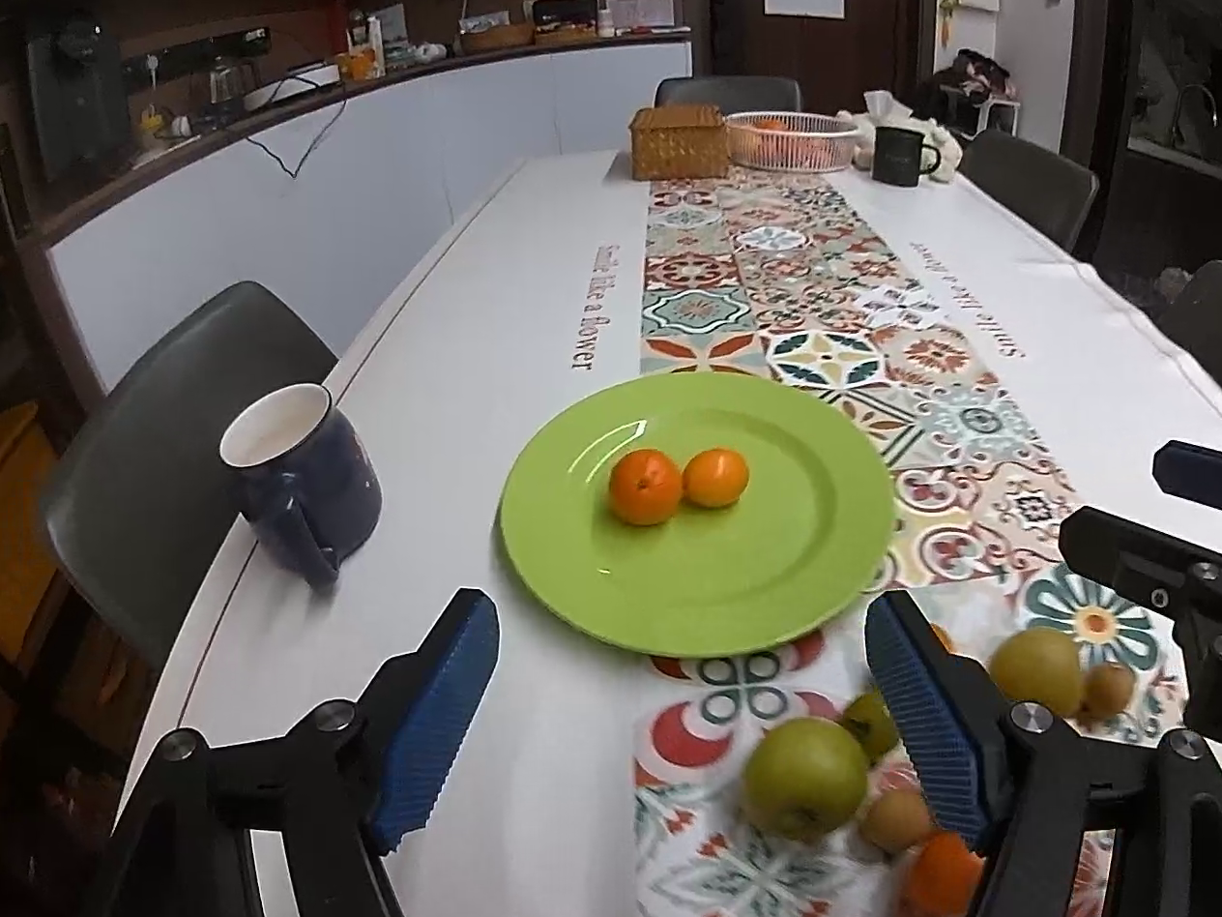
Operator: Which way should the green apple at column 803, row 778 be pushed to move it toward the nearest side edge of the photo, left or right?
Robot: right
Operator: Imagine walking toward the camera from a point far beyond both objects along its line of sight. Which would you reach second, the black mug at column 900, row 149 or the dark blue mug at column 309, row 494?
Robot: the dark blue mug
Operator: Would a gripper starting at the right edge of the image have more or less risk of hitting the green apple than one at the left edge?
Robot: more
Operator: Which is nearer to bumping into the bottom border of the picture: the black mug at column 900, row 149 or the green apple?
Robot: the green apple
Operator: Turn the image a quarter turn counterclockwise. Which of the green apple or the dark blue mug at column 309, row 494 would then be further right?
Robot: the green apple
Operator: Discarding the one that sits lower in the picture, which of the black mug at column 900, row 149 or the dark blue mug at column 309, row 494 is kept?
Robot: the black mug
